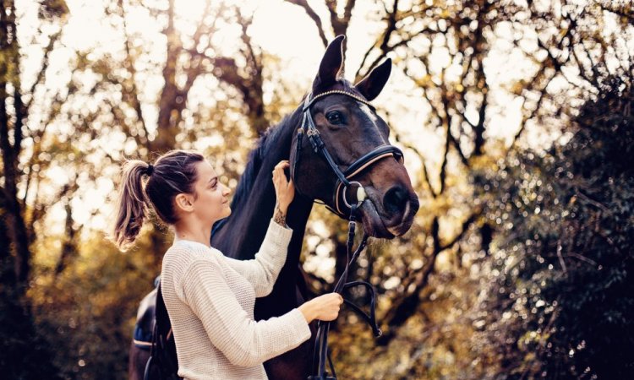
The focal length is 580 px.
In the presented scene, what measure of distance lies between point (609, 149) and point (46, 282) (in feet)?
20.9

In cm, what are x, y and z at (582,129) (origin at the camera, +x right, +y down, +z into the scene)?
(239, -55, 520)

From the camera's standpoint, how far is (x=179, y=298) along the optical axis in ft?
6.39

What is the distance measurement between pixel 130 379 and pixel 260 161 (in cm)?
179

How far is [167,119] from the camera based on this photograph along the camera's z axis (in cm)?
864

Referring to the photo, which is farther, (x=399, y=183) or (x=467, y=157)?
(x=467, y=157)

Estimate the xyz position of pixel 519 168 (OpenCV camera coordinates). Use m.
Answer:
(2.01, -0.21, 5.71)

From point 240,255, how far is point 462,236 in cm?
625

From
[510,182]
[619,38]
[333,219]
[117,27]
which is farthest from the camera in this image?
[333,219]

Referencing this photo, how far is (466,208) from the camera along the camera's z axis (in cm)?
796

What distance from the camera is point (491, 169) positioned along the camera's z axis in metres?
6.41

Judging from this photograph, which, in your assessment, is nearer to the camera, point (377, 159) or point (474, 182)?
point (377, 159)

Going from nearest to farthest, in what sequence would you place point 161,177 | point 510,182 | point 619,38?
point 161,177 → point 619,38 → point 510,182

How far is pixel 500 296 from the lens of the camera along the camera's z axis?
5.66 m

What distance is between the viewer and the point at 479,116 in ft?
27.4

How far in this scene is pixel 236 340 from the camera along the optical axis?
1.86 meters

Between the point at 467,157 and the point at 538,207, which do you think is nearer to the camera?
the point at 538,207

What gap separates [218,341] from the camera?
1882 millimetres

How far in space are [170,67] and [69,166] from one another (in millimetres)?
1998

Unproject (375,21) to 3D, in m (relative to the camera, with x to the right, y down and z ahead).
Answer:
(0.77, -2.22, 7.58)

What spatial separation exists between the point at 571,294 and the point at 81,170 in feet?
20.1

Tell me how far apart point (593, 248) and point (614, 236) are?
0.73ft

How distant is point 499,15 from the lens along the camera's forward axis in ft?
20.6
